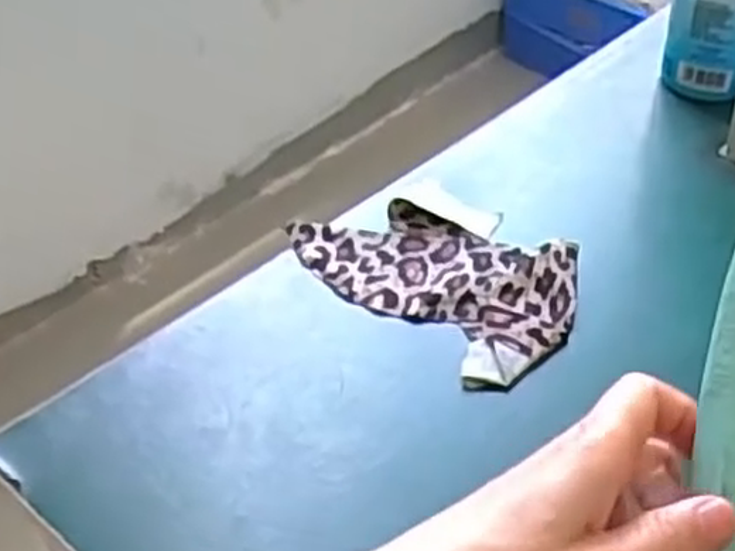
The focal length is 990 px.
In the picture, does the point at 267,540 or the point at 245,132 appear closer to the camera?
the point at 267,540

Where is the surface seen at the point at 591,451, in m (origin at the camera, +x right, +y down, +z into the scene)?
(0.066, 0.051, 0.283)

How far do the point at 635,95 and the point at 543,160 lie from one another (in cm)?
11.0

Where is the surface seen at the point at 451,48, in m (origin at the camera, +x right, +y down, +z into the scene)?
(0.175, -0.462, 2.068)

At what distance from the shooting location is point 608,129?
641mm

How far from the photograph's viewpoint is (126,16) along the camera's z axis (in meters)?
1.64

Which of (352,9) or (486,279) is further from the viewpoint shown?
(352,9)

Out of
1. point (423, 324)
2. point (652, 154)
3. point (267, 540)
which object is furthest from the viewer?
point (652, 154)

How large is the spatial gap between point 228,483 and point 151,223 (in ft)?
4.42

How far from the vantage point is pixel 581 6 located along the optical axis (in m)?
1.93

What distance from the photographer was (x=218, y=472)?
444 millimetres

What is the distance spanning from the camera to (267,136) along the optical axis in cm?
184.3

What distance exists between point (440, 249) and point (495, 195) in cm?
5.8

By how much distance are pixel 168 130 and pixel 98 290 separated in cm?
29.2

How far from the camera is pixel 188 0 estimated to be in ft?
5.50

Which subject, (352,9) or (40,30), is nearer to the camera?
(40,30)

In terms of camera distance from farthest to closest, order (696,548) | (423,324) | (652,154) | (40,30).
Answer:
(40,30), (652,154), (423,324), (696,548)

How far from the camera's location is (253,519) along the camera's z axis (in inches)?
16.69

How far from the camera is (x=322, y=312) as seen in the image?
20.36 inches

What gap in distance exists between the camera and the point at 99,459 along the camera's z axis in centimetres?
45.5

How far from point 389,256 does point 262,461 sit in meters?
0.15

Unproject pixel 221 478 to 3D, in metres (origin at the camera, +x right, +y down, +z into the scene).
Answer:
(-0.065, 0.090, 0.442)

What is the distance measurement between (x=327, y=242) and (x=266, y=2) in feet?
4.11
